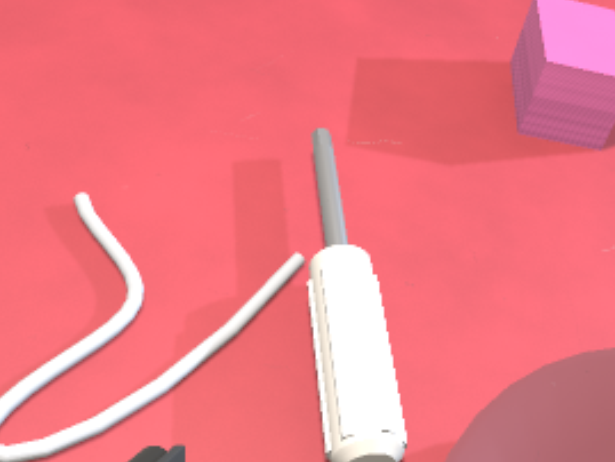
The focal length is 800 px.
[request] Depth estimate for the surface at x=552, y=408, please.
[A] 216 cm [B] 49 cm [C] 23 cm [D] 102 cm
[reply] C
[request] What distance is the screwdriver near x=350, y=341 from the camera at?
[A] 24 cm [B] 49 cm [C] 11 cm
[reply] A
[request] Is the separation between the surface at x=149, y=280 and the camera under 10 cm?
[A] No [B] Yes
[reply] A
[request] The surface at x=417, y=197: less than 60 cm from camera?
[A] Yes [B] No
[reply] A
[request] Compare the depth of the surface at x=449, y=131 and the surface at x=449, y=10; which is closer to the camera?
[A] the surface at x=449, y=131 [B] the surface at x=449, y=10
[reply] A
